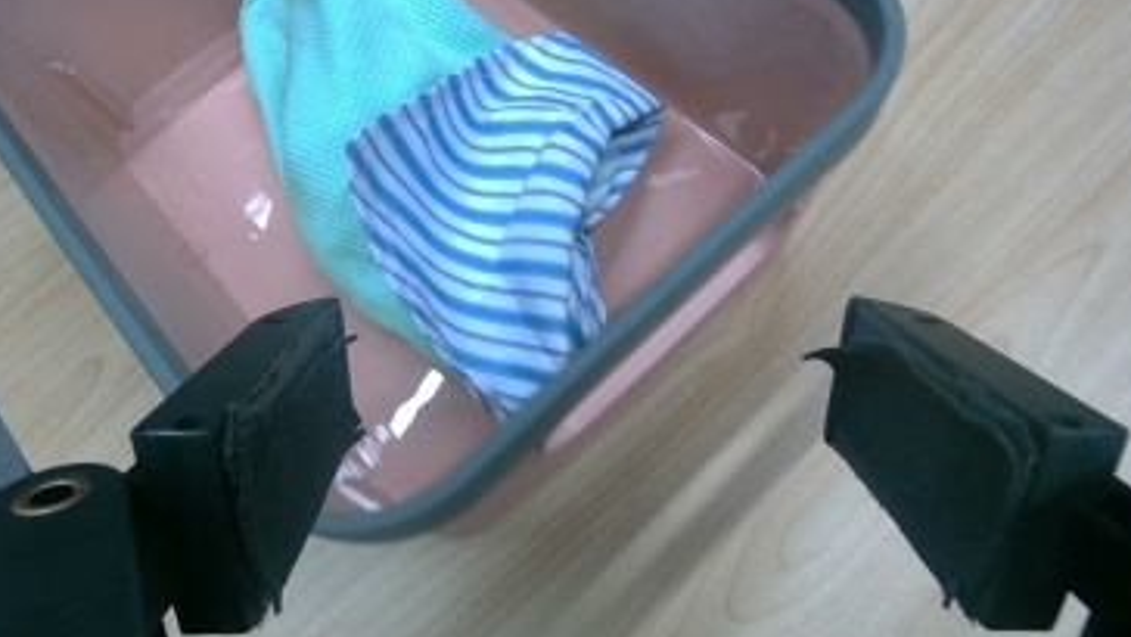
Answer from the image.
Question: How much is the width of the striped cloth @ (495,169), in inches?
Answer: Approx. 4.3 in.

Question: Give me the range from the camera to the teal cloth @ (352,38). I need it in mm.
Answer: Approx. 235 mm.

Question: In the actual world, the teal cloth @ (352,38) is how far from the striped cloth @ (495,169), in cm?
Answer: Approx. 7.6 cm.

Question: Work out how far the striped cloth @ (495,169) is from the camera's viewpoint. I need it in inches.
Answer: Approx. 8.4 in.

